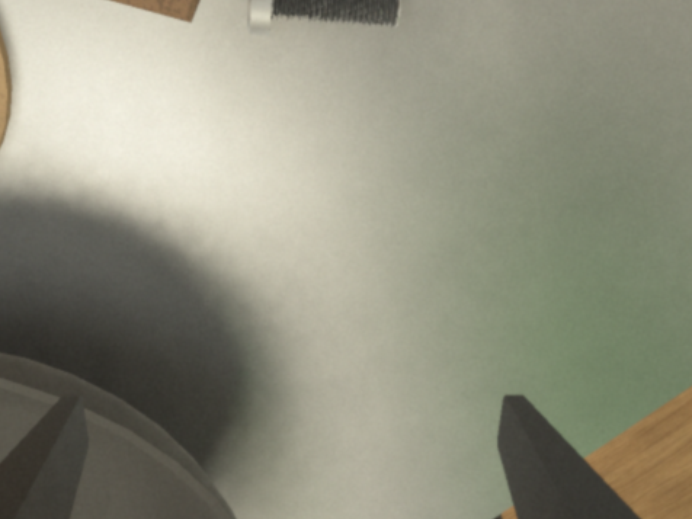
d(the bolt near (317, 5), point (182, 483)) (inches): 6.0
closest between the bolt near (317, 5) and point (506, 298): bolt near (317, 5)
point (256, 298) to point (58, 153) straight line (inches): 2.8
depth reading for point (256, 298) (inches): 9.0
